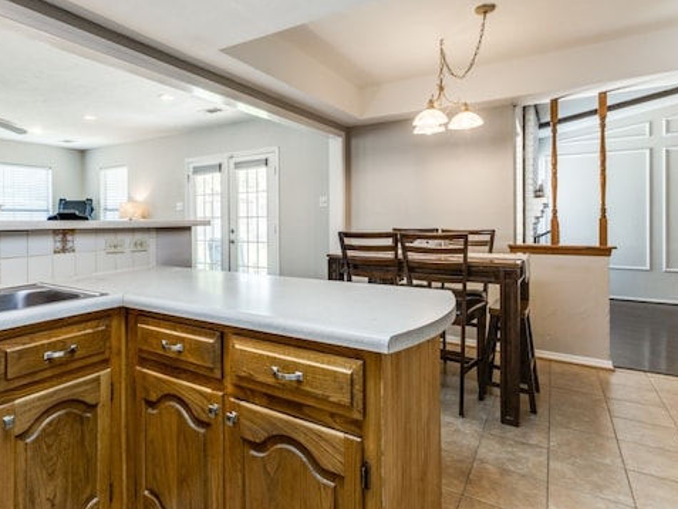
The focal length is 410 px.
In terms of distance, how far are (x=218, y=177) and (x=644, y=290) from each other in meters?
6.09

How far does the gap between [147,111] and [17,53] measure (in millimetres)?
1693

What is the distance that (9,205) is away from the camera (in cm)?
592

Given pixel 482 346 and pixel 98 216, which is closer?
pixel 482 346

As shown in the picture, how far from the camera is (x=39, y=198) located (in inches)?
249

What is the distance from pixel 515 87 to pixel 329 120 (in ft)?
5.50

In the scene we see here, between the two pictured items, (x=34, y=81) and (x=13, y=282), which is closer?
(x=13, y=282)

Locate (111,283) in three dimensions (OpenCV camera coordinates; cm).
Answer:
(-101, 13, 175)

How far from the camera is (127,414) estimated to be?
1506 mm

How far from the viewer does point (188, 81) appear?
2561mm

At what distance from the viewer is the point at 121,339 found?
1.49m

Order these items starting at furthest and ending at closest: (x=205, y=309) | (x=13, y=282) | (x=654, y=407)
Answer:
1. (x=654, y=407)
2. (x=13, y=282)
3. (x=205, y=309)

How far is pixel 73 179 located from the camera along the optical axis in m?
6.75

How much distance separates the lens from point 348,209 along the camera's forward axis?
459 cm

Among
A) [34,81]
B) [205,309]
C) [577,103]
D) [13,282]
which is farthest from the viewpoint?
[577,103]

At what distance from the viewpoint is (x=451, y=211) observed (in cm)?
412

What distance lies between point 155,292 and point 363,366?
0.92 m

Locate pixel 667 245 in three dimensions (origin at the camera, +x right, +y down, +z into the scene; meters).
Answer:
(4.35, -0.15, 6.04)

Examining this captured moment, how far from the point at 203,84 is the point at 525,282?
8.41 ft

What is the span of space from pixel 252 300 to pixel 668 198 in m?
6.65

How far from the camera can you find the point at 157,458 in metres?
1.45

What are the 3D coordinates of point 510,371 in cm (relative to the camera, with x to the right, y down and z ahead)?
(97, 66, 254)

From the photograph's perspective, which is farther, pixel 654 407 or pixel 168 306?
pixel 654 407
